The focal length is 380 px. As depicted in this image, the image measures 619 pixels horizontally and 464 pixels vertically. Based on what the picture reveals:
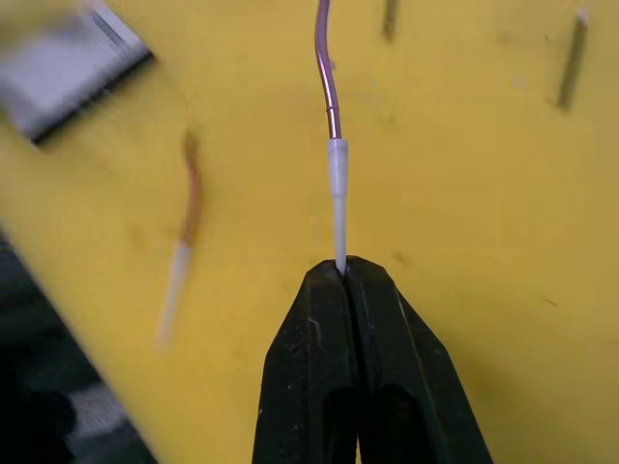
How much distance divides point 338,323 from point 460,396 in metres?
0.02

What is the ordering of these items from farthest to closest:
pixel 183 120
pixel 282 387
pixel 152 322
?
pixel 183 120
pixel 152 322
pixel 282 387

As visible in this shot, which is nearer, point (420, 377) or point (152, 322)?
point (420, 377)

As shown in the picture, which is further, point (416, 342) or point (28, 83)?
point (28, 83)

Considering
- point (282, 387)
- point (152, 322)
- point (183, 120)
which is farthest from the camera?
point (183, 120)

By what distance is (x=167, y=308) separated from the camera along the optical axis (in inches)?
5.93

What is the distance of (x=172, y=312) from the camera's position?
0.492 feet

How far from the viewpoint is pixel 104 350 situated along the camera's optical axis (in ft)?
0.49

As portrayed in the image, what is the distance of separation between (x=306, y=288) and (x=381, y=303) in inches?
0.62

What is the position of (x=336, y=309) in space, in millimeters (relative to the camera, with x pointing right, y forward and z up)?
(5, 72, -15)

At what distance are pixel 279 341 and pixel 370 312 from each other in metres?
0.02

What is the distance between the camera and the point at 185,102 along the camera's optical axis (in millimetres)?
191

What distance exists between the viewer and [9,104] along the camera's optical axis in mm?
203

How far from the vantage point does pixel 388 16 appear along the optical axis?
19.1 centimetres

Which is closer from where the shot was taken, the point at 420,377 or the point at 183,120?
the point at 420,377

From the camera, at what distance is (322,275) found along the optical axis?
83mm

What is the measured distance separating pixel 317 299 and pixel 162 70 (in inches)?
7.10

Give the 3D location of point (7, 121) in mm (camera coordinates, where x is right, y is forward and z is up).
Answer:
(-165, 201, 59)

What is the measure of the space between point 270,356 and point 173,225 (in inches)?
4.58

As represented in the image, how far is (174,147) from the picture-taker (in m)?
0.18

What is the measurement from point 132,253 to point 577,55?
22.3 cm

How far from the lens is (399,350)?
0.06 meters

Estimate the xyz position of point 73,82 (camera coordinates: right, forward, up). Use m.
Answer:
(-0.131, 0.204, 0.081)
